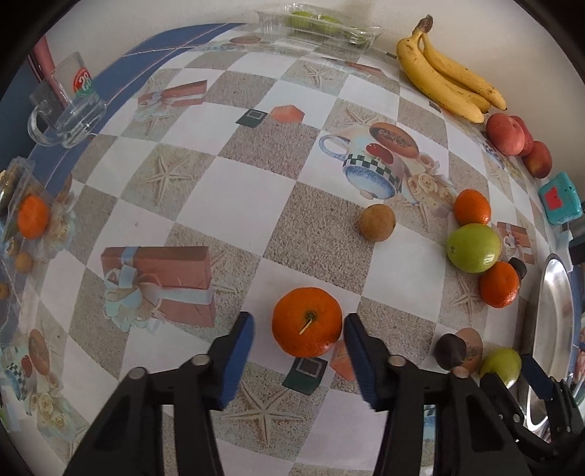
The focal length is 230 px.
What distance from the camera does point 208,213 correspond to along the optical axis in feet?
0.458

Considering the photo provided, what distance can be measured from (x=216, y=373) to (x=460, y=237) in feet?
0.553

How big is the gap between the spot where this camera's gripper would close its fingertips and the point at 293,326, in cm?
3.0

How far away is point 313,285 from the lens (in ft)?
0.440

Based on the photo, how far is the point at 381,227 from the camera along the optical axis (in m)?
0.128

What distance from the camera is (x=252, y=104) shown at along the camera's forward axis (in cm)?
17.1

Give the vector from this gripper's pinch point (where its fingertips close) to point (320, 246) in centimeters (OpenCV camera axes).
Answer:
(1.6, -4.2, 1.1)

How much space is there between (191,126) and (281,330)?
0.183 metres

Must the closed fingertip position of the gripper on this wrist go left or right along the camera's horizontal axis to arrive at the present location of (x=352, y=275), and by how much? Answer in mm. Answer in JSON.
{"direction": "right", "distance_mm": 35}

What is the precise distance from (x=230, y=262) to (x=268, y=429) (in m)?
0.107

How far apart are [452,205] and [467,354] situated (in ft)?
0.429

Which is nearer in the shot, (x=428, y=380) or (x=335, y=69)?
(x=428, y=380)

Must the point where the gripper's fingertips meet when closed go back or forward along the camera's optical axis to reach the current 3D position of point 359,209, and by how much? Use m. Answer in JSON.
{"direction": "forward", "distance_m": 0.022}

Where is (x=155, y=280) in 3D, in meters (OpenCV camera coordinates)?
(-0.090, 0.015, 0.124)

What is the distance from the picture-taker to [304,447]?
105mm

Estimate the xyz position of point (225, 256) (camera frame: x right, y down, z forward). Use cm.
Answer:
(-4.3, -0.1, 13.3)

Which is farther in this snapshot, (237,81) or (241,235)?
(237,81)

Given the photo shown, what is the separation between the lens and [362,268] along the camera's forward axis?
0.140m

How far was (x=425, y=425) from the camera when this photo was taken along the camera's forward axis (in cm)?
11.2

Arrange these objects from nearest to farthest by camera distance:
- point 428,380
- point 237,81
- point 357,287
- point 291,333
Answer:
point 428,380 < point 291,333 < point 357,287 < point 237,81

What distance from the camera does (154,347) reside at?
0.113m

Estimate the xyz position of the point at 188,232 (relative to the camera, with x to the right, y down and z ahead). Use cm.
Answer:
(-7.1, -1.7, 13.4)

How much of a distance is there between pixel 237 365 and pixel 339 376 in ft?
0.224

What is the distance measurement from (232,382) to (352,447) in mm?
105

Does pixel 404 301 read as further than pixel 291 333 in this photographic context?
Yes

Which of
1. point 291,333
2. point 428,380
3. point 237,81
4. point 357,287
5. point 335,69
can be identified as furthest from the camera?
point 335,69

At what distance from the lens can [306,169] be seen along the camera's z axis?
15.6 cm
